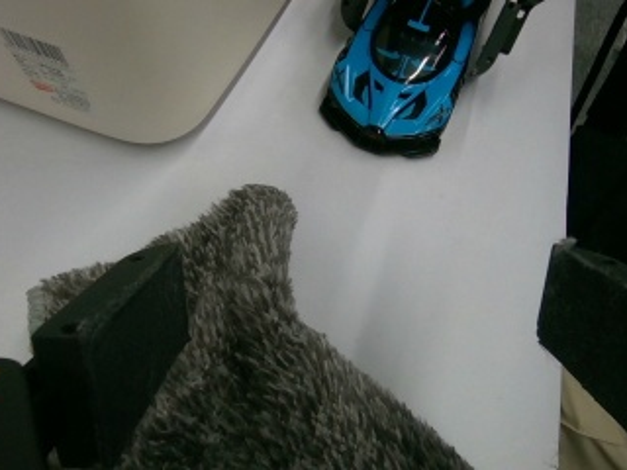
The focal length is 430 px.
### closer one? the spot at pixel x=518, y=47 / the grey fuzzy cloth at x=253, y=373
grey fuzzy cloth at x=253, y=373

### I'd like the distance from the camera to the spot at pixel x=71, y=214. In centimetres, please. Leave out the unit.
19.8

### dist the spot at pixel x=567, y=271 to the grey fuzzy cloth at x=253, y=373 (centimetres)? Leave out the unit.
7.3

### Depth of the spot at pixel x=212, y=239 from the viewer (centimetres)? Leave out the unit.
14.9

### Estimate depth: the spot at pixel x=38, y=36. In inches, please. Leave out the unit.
5.9

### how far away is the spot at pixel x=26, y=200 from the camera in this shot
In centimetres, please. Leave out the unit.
19.9

